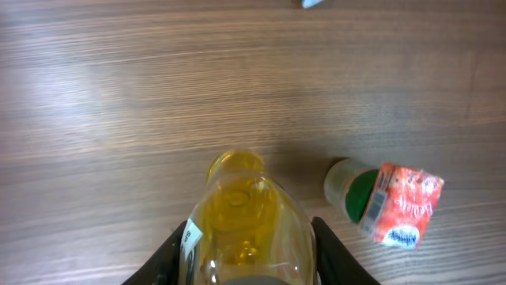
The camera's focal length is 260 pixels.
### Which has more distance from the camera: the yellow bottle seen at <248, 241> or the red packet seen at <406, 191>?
The red packet, by depth.

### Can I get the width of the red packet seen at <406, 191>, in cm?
Around 5.7 cm, I'd say.

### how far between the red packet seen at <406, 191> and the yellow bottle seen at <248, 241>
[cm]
My estimate is 21.5 cm.

